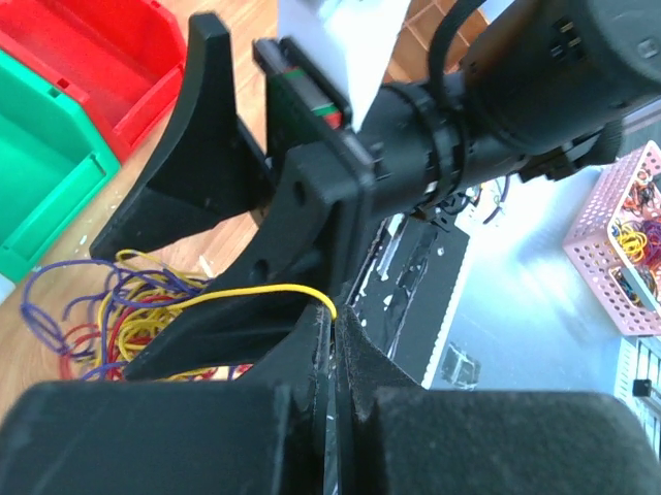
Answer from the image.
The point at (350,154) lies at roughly 127 millimeters from the camera.
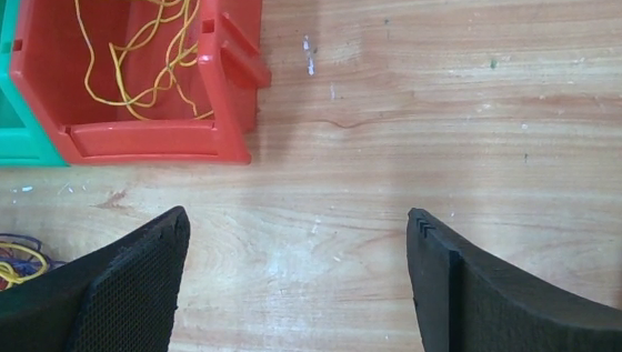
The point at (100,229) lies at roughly 315 millimeters from the camera.
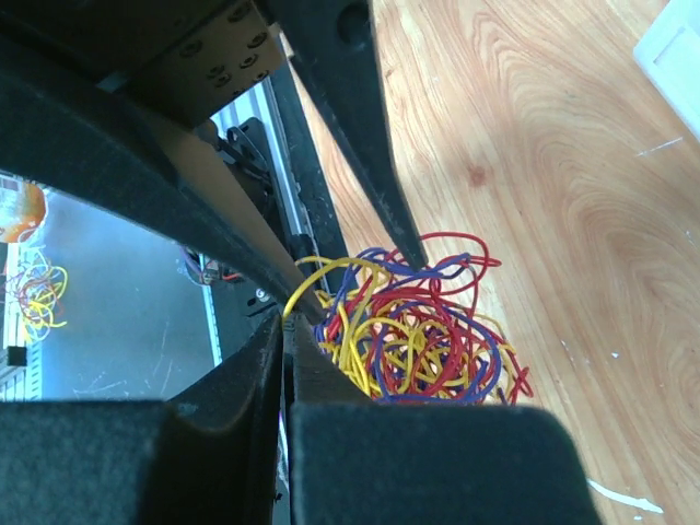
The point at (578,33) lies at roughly 328 millimeters from the camera.
